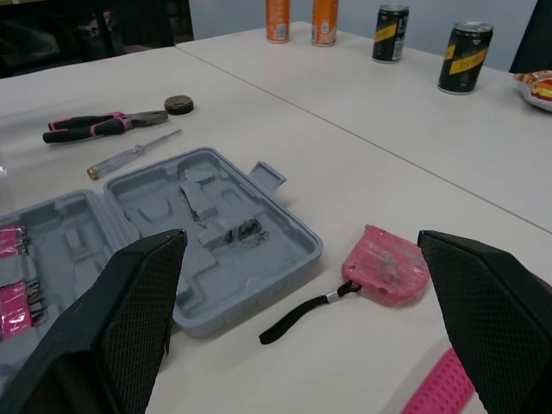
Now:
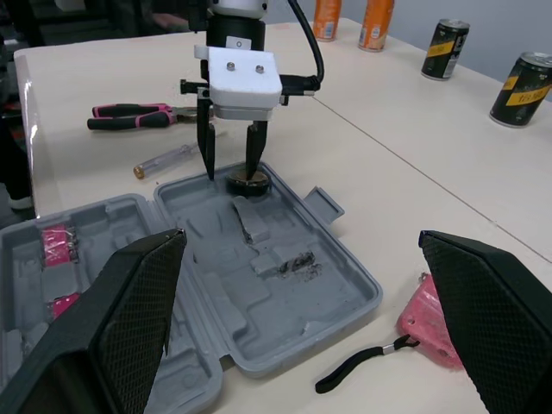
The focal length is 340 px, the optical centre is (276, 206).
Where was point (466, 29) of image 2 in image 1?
[405, 11]
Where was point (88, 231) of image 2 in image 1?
[41, 230]
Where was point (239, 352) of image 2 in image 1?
[181, 314]
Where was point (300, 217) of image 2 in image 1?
[247, 192]
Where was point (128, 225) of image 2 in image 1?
[80, 220]
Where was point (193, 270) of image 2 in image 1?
hidden
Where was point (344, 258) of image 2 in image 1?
[288, 220]
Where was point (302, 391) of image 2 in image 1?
[247, 344]
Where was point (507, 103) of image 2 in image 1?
[450, 72]
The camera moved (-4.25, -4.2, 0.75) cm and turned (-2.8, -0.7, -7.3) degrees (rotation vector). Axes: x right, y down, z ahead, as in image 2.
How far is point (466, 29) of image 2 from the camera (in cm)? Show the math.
Same point in image 1: (405, 11)
Lens distortion: small
Corrected for the turn = (405, 11) rotated by (2.8, 0.7, 7.3) degrees = (439, 6)
Parallax in x = 439 - 466 = -27 px
Pixels from centre = 439 - 276 = 163 px
Depth = (focal length * move right - pixels from centre * move ahead) / parallax = (340 * (-4.25) - 163 * 0.75) / (-27) = (-1445 - 122.25) / (-27) = -1567.25 / (-27) = 58.0 cm
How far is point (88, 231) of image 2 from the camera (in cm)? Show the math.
Same point in image 1: (41, 230)
Lens distortion: small
Corrected for the turn = (41, 230) rotated by (2.8, 0.7, 7.3) degrees = (47, 184)
Parallax in y = 184 - 231 = -47 px
Pixels from centre = 184 - 206 = -22 px
Depth = (focal length * move down - pixels from centre * move ahead) / parallax = (340 * (-4.2) - (-22) * 0.75) / (-47) = (-1428 - (-16.5)) / (-47) = -1411.5 / (-47) = 30.0 cm
